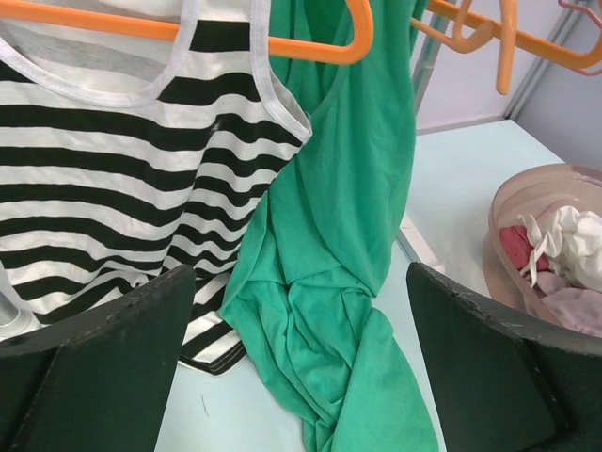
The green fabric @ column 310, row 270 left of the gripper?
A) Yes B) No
B)
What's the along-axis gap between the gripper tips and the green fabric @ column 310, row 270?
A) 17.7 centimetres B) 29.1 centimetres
A)
